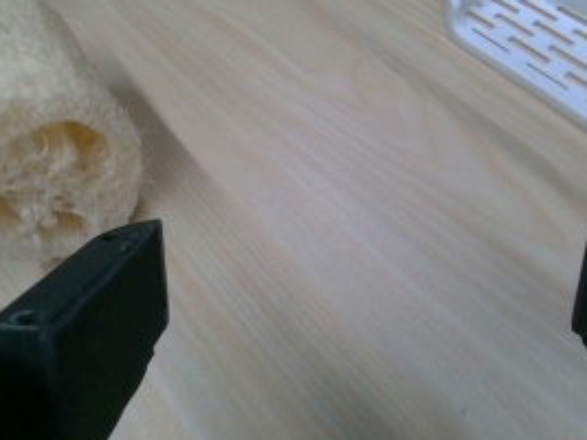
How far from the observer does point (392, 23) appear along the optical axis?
22.9 cm

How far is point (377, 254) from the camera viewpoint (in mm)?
166

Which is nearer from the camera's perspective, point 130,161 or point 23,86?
point 23,86

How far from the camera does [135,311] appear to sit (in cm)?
7.9

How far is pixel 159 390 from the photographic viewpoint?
149mm

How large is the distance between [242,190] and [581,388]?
0.427 feet

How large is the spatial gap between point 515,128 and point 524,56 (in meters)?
0.044

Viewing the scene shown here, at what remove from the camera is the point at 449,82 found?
0.206m

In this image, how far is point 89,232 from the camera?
168 mm

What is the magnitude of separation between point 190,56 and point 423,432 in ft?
0.617

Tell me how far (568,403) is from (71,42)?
0.664ft

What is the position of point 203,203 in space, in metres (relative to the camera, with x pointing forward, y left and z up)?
(0.183, 0.034, 0.006)

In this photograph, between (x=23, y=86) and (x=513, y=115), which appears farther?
(x=513, y=115)

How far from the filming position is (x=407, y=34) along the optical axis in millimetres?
225

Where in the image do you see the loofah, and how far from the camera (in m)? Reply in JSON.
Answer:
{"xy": [5, 130], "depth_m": 0.136}

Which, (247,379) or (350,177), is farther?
(350,177)

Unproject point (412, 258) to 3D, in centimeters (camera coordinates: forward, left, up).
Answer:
(16.3, -4.1, -1.3)

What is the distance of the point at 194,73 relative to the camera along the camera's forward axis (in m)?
0.222
